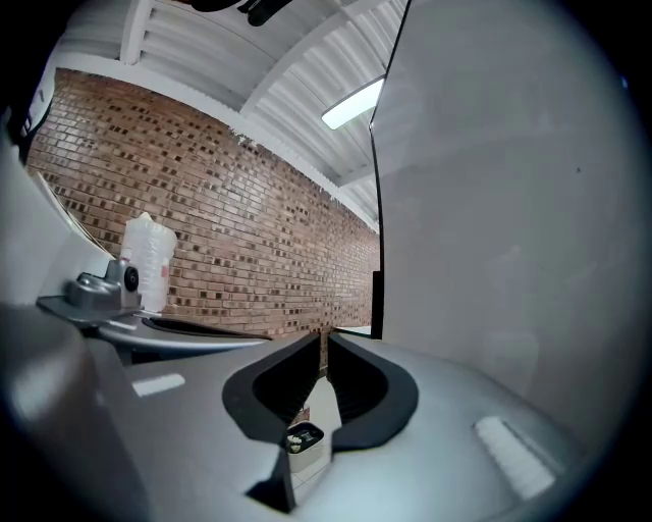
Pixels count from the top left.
Order the spot at pixel (449, 157) and the spot at pixel (319, 204) by distance to the camera: which is closest?
A. the spot at pixel (319, 204)
B. the spot at pixel (449, 157)
B
Which is farther from the spot the photo was taken from, the spot at pixel (337, 193) or the spot at pixel (292, 256)?
A. the spot at pixel (292, 256)
B. the spot at pixel (337, 193)
B
Which one is closer to the lens, the spot at pixel (281, 288) or the spot at pixel (449, 209), in this image?
A. the spot at pixel (281, 288)
B. the spot at pixel (449, 209)
B
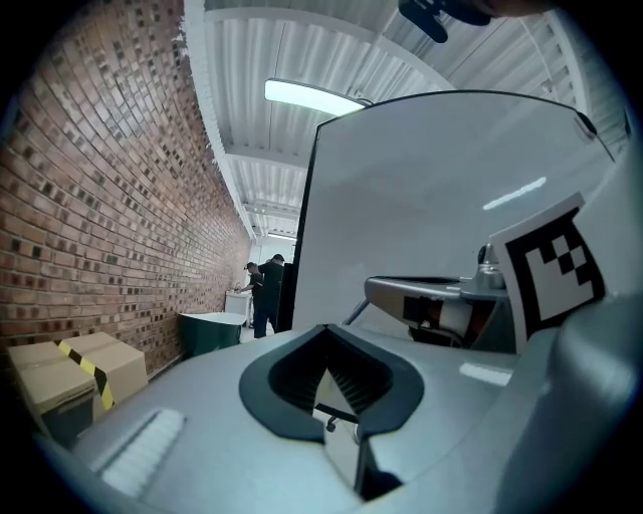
Order the spot at pixel (242, 296) and the spot at pixel (209, 162) by distance to the camera: which is closest?
A. the spot at pixel (242, 296)
B. the spot at pixel (209, 162)
B
Which is farther from the spot the photo was taken from, the spot at pixel (198, 230) or the spot at pixel (234, 273)?
A. the spot at pixel (198, 230)
B. the spot at pixel (234, 273)
B
Which one is closer to the lens, the spot at pixel (234, 280) or the spot at pixel (333, 195), in this image?
A. the spot at pixel (333, 195)
B. the spot at pixel (234, 280)
A
